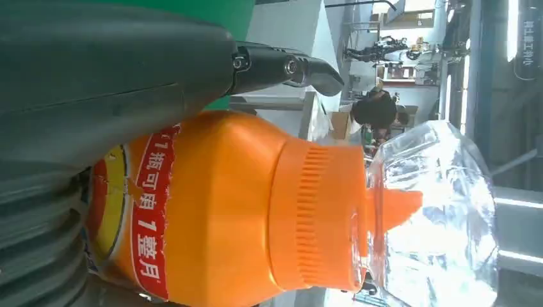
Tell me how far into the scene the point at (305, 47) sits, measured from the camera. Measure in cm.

About 129.2 centimeters

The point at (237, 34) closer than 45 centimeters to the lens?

No

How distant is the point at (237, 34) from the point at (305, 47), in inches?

About 28.0 inches

